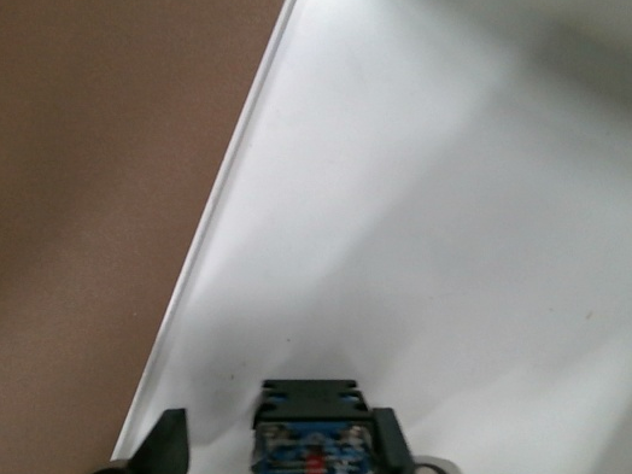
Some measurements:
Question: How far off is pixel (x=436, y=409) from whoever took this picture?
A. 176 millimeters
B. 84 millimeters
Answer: A. 176 millimeters

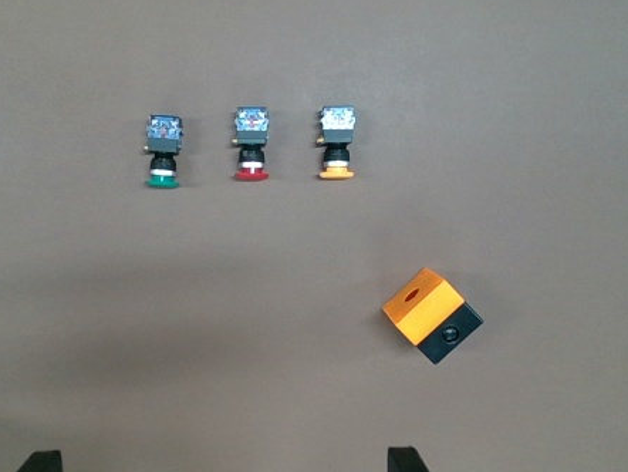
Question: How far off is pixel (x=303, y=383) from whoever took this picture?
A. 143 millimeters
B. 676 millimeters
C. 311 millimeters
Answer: B. 676 millimeters

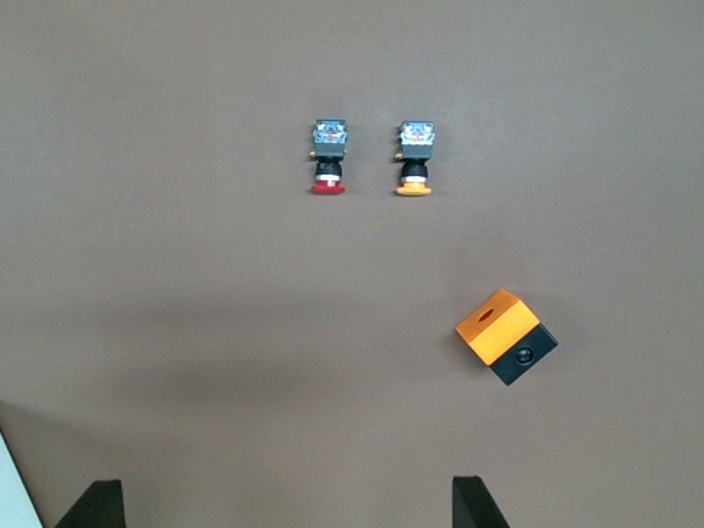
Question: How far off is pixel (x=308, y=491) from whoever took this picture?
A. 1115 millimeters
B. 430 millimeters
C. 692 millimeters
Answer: C. 692 millimeters

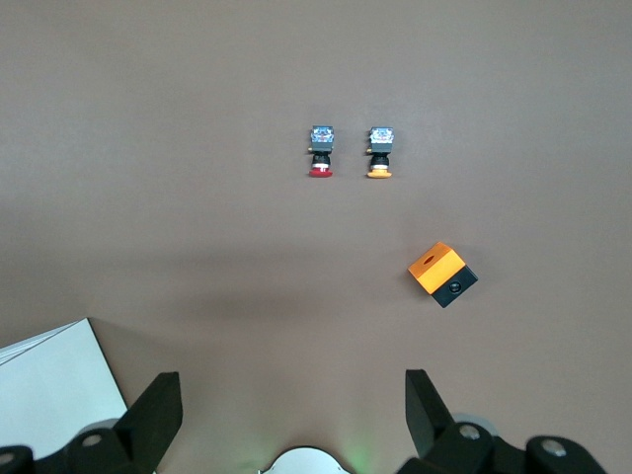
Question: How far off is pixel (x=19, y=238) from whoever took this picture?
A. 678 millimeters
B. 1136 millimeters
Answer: A. 678 millimeters

